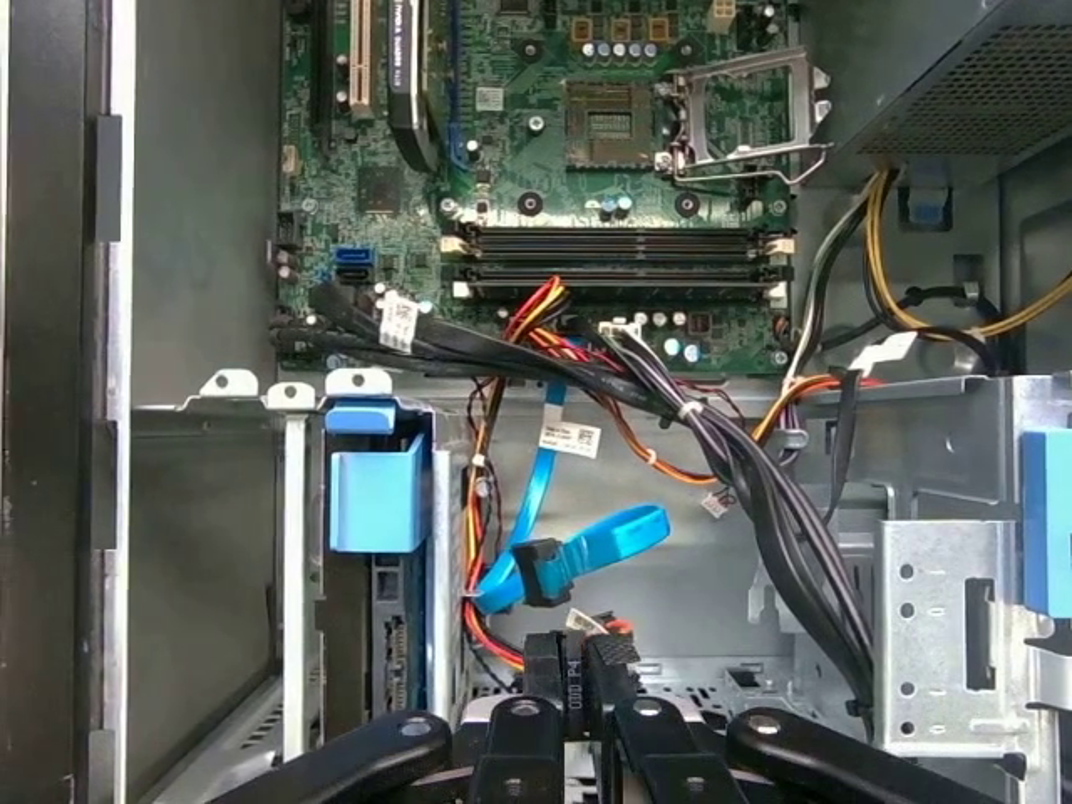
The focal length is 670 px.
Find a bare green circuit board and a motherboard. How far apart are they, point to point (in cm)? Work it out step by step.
Bare green circuit board: pixel (352, 193), depth ≈ 31.5 cm
Motherboard: pixel (481, 149), depth ≈ 31.6 cm
Difference across the image ≈ 6.5 cm
Depth difference = 31.6 - 31.5 = 0.1 cm
Distance = √(difference across the image² + depth difference²) = √(6.5² + 0.1²) = 6.5 cm
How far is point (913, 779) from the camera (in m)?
0.094
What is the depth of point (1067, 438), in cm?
15.9
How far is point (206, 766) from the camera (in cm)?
20.4
